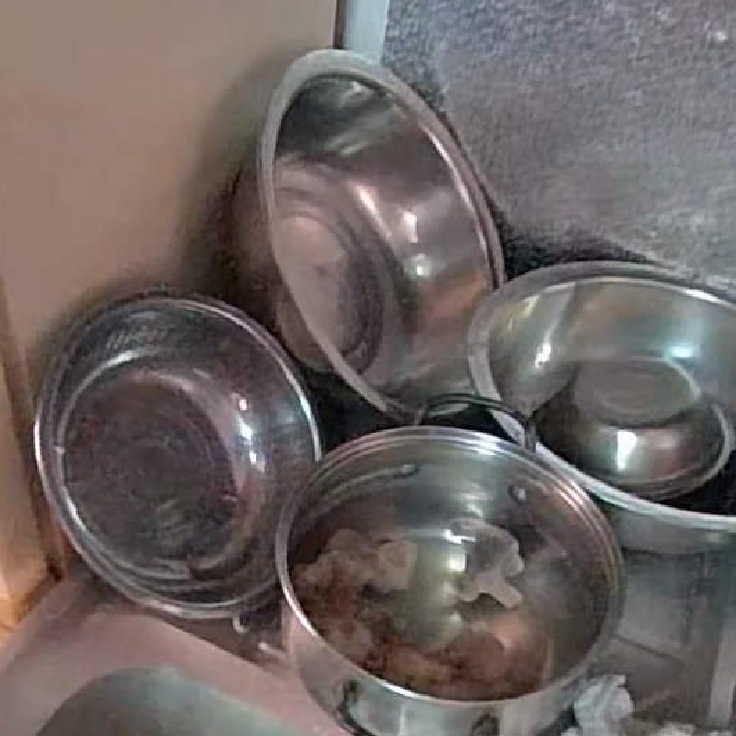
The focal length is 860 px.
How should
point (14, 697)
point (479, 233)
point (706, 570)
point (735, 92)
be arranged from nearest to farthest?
point (14, 697) < point (706, 570) < point (735, 92) < point (479, 233)

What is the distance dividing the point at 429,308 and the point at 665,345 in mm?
235

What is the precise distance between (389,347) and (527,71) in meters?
0.283

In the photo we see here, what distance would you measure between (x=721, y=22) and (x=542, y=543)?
45.9 cm

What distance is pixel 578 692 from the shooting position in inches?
22.80

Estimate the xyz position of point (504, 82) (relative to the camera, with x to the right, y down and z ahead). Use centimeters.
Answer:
(12.6, -26.4, 86.3)

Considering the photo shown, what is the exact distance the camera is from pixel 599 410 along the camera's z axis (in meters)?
0.761

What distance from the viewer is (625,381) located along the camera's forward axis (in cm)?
76.9

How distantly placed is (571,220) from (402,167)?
0.181 metres

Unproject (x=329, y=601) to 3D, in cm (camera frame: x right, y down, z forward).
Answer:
(-2.8, 16.9, 60.0)

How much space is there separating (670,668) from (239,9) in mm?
685

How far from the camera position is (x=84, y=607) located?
0.637m

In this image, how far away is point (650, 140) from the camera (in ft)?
2.760

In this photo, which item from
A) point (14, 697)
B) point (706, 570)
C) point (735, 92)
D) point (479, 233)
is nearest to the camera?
point (14, 697)

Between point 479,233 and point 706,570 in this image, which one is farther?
point 479,233

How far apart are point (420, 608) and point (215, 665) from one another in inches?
6.25

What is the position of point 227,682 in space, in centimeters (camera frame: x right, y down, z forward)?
(-10.6, 23.7, 61.6)

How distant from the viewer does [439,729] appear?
501 millimetres

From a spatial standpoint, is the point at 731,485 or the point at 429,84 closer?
the point at 731,485

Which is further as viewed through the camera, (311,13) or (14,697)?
(311,13)

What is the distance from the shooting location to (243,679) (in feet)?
2.007

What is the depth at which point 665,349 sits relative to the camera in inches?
34.08

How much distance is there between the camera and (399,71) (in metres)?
0.881
